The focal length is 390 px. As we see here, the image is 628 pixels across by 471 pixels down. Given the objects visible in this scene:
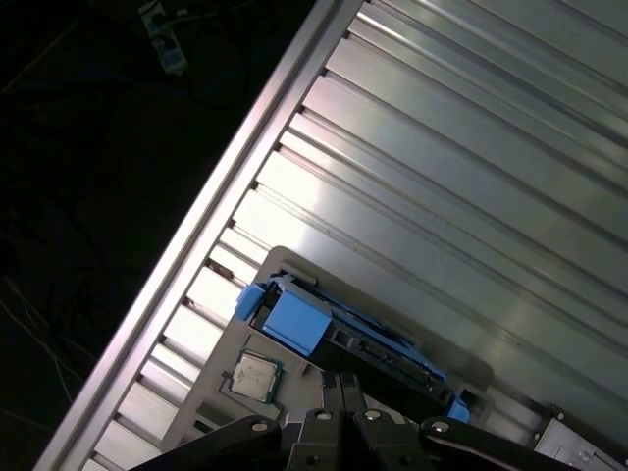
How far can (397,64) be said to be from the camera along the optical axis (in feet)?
1.131

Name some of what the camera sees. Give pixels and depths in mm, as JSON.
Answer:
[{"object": "disk", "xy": [339, 329], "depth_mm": 184}, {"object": "chip", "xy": [256, 373], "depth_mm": 317}]

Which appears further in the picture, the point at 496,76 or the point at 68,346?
the point at 68,346

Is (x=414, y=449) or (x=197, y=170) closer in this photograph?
(x=414, y=449)

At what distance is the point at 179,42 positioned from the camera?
45.52 inches

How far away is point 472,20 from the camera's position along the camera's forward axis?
344 mm

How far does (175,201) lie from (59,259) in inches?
15.70

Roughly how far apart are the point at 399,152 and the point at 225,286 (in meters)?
0.193

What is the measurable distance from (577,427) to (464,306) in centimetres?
13.4

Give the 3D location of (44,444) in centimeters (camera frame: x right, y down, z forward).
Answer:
(-82.2, 62.3, 117.1)

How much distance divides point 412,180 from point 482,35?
14.5 centimetres

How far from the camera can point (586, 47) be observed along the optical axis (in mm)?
341

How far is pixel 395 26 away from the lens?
0.346 meters

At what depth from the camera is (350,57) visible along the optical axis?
0.346 m

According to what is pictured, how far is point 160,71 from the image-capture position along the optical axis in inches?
45.41

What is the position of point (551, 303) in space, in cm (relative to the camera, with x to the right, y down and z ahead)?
(20.6, 5.4, 33.4)

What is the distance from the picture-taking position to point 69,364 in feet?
3.819

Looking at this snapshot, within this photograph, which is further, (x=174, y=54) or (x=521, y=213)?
(x=174, y=54)
